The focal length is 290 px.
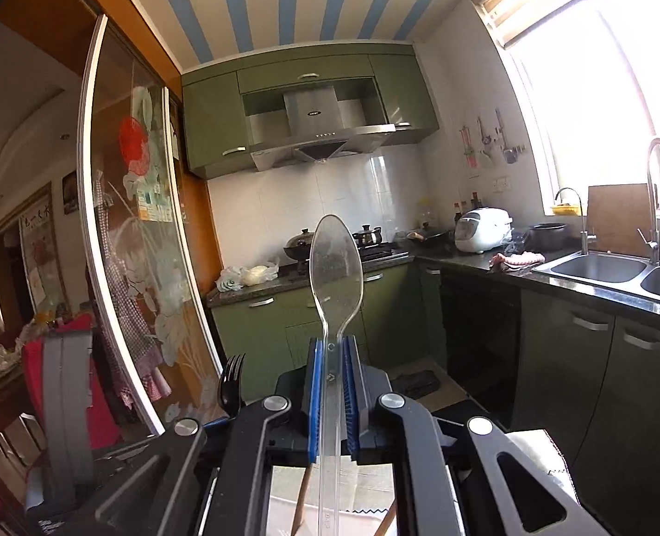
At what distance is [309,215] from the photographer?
2085mm

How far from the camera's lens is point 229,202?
2004mm

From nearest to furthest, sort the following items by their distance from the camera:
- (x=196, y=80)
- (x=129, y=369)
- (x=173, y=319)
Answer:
(x=129, y=369)
(x=173, y=319)
(x=196, y=80)

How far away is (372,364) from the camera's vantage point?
5.647ft

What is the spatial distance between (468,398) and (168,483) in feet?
5.33

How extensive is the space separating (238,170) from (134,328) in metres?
1.48

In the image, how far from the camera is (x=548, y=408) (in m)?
0.67

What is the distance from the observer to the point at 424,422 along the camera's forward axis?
6.6 cm

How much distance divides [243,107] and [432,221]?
5.181 ft

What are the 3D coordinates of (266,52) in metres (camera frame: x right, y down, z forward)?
(-0.436, -1.504, 1.530)

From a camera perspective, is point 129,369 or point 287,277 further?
point 287,277

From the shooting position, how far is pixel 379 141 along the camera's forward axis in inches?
71.44

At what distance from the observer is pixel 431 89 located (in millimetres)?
1689

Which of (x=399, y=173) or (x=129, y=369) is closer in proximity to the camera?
(x=129, y=369)

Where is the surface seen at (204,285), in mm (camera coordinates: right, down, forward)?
(-747, 101, 1579)

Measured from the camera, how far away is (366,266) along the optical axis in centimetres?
162.3

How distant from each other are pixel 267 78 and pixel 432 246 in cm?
155.3

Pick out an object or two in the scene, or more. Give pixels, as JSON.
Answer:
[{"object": "fork", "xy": [231, 381]}, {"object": "clear plastic spoon", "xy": [336, 270]}]
